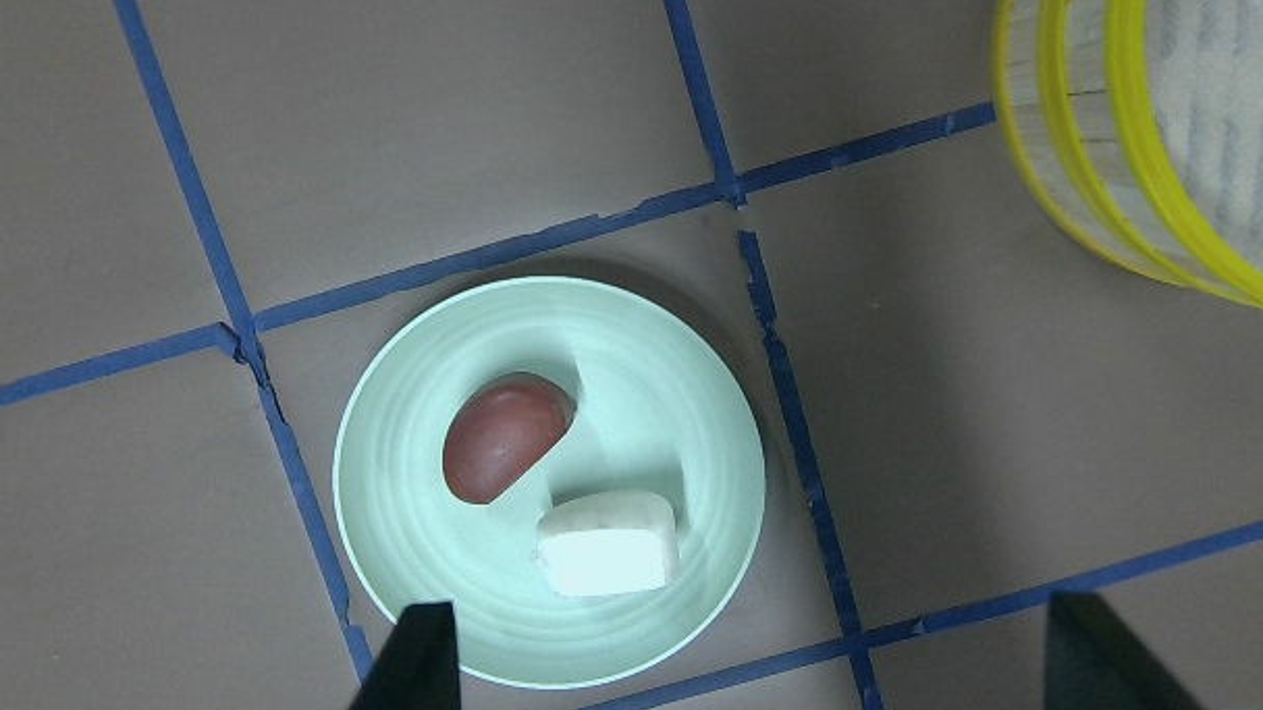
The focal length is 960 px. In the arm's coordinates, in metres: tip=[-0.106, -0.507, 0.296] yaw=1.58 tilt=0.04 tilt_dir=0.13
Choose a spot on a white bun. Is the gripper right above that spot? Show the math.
White bun: at (607, 542)
Where the gripper would land: (693, 310)
Offset right in the picture: about -0.041 m
Offset up in the picture: about -0.098 m
Picture right, in the arm's axes = (cos(yaw), sin(yaw)) = (cos(1.58), sin(1.58)) = (-0.009, 1.000)
Picture up, in the arm's axes = (-sin(yaw), cos(yaw)) = (-1.000, -0.009)
Move = offset right * picture right + offset up * picture up = -0.041 * (-0.009, 1.000) + (-0.098) * (-1.000, -0.009) = (0.098, -0.040) m
Target = tip + move = (-0.106, -0.507) + (0.098, -0.040) = (-0.008, -0.547) m
Distance to move = sqrt(0.098^2 + (-0.040)^2) = 0.106 m
Lined up (within 0.02 m)? 0.106 >= 0.02, so no
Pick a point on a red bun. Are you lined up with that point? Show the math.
Red bun: at (507, 437)
Where the gripper would land: (693, 310)
Offset right in the picture: about -0.084 m
Offset up in the picture: about -0.049 m
Picture right, in the arm's axes = (cos(yaw), sin(yaw)) = (cos(1.58), sin(1.58)) = (-0.009, 1.000)
Picture up, in the arm's axes = (-sin(yaw), cos(yaw)) = (-1.000, -0.009)
Move = offset right * picture right + offset up * picture up = -0.084 * (-0.009, 1.000) + (-0.049) * (-1.000, -0.009) = (0.050, -0.084) m
Target = tip + move = (-0.106, -0.507) + (0.050, -0.084) = (-0.056, -0.591) m
Distance to move = sqrt(0.050^2 + (-0.084)^2) = 0.098 m
Lined up (within 0.02 m)? 0.098 >= 0.02, so no
